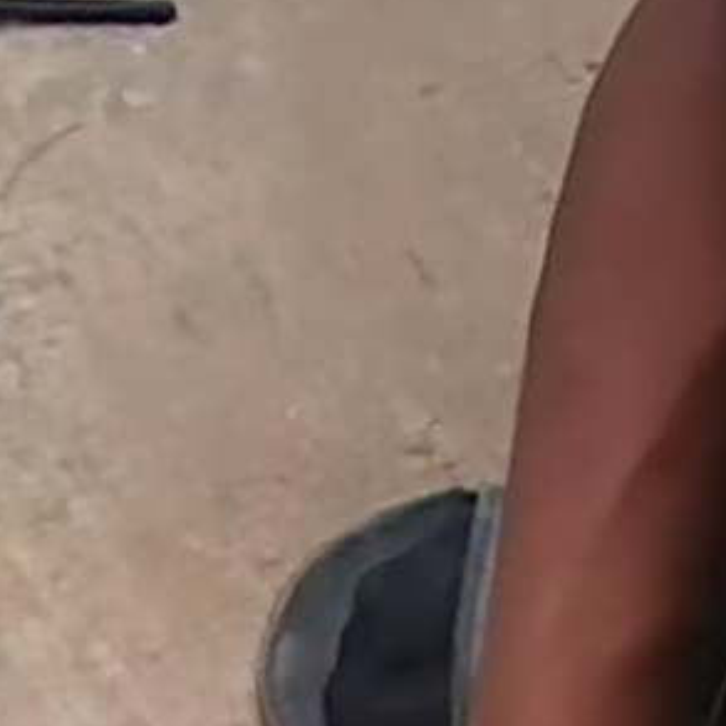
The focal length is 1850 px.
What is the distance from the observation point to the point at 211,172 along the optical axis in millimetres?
744

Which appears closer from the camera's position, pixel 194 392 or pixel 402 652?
pixel 402 652

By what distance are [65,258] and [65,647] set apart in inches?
6.66

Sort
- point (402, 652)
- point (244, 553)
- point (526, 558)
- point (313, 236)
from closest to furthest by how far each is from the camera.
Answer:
point (526, 558), point (402, 652), point (244, 553), point (313, 236)

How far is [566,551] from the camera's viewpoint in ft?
1.295

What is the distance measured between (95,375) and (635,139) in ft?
1.067

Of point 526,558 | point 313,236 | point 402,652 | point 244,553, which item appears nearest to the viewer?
point 526,558

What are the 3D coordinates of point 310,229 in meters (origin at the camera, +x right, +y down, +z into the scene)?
(-0.021, -0.053, 0.731)

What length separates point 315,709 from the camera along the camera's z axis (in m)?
0.585

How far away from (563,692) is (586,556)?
0.029 metres

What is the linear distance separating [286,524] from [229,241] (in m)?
0.131

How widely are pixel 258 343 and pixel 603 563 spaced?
0.325 m

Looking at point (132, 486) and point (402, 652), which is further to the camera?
point (132, 486)

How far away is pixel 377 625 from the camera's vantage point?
591 mm

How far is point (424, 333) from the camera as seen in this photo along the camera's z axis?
0.702 m

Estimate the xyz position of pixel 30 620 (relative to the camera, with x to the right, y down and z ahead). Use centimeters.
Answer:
(-11.2, 8.7, 62.2)

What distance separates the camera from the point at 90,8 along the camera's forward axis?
0.795 meters

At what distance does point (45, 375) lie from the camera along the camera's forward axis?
0.683 meters

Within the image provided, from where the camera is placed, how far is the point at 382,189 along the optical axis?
2.436 ft

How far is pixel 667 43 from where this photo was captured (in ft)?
1.333

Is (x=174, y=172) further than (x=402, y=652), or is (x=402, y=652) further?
(x=174, y=172)

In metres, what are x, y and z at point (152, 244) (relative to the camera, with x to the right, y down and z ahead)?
(-0.082, -0.046, 0.722)

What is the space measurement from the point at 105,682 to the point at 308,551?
0.085 m
